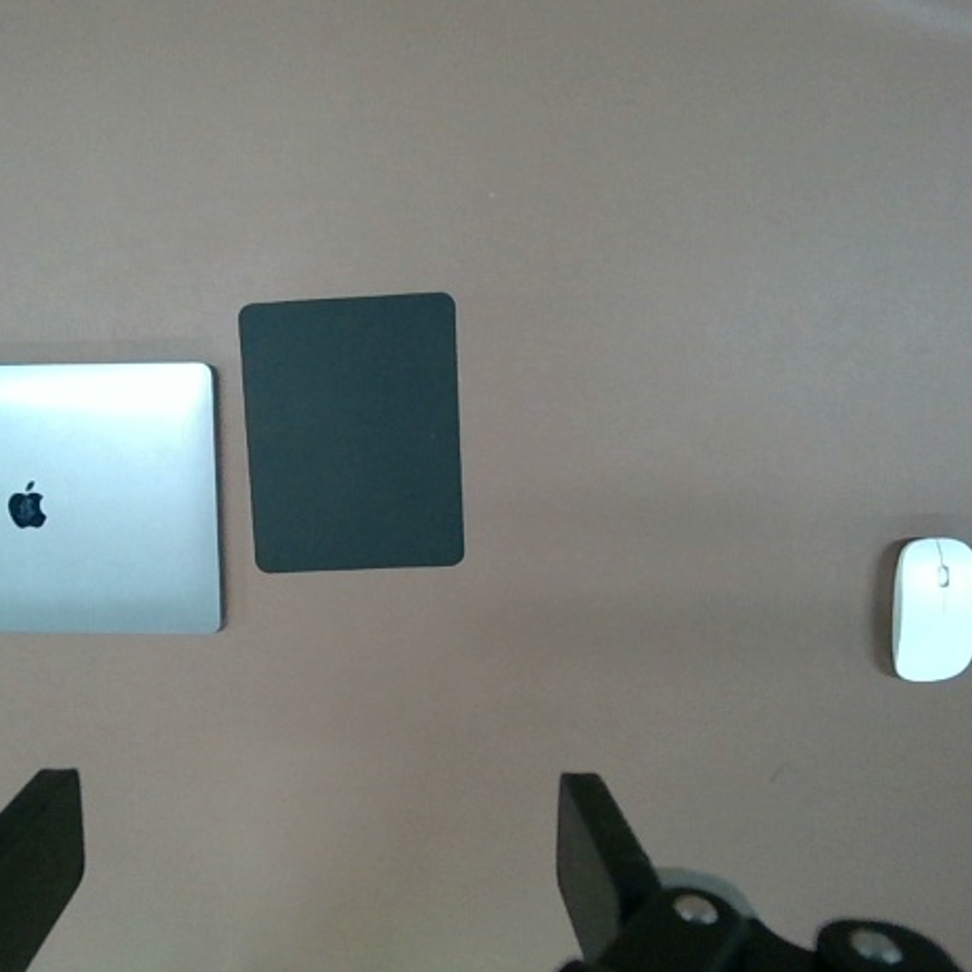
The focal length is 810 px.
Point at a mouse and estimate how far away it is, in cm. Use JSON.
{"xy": [937, 584], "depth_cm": 59.7}
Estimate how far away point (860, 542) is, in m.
0.621
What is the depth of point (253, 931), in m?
0.686
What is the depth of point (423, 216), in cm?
59.9
